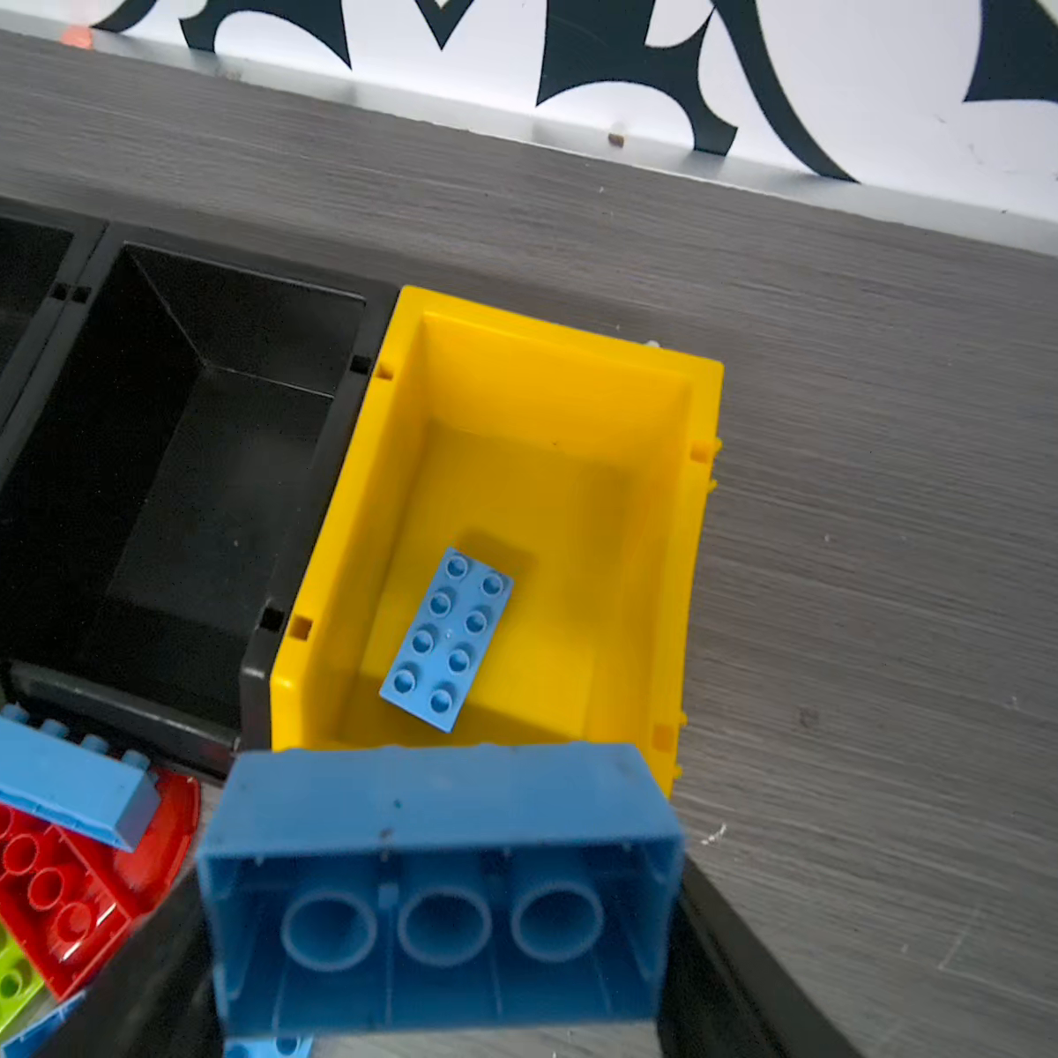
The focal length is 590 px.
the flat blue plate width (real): 31 mm.
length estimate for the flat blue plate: 63 mm.
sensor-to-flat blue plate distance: 239 mm.
